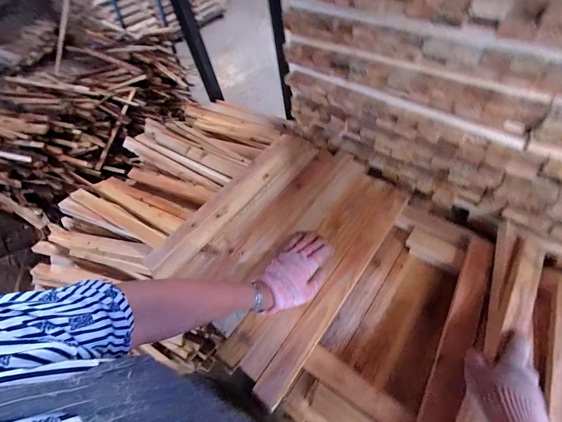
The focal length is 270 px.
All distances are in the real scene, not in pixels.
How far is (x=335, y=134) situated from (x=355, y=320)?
0.46 m

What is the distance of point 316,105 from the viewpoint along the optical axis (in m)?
0.69

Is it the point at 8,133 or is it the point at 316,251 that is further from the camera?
the point at 8,133

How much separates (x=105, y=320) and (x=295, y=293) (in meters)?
0.27

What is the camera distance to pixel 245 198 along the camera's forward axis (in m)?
0.66

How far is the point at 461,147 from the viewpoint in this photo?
1.733ft

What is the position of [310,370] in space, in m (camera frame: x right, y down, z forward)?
(0.052, 0.281, 0.480)

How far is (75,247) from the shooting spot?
0.95m

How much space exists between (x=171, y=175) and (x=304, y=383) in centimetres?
86.1

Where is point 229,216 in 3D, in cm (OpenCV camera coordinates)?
(-12.1, 1.4, 63.6)

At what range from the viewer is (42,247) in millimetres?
1084

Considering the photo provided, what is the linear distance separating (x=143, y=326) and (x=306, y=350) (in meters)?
0.26

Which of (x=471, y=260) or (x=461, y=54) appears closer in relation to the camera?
(x=461, y=54)

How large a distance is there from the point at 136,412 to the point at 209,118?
1.24 meters

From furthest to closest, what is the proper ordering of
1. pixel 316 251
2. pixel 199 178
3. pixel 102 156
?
pixel 102 156
pixel 199 178
pixel 316 251

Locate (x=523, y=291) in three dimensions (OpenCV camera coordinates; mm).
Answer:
(414, 137, 464)

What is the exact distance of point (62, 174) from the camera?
1.35 metres

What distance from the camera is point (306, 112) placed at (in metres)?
0.73

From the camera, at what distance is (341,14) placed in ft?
1.64

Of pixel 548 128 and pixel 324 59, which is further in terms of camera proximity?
pixel 324 59

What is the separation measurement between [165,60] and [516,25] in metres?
2.41

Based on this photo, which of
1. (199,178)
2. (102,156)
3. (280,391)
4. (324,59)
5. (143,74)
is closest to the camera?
(280,391)

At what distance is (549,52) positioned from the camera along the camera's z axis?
0.36 m
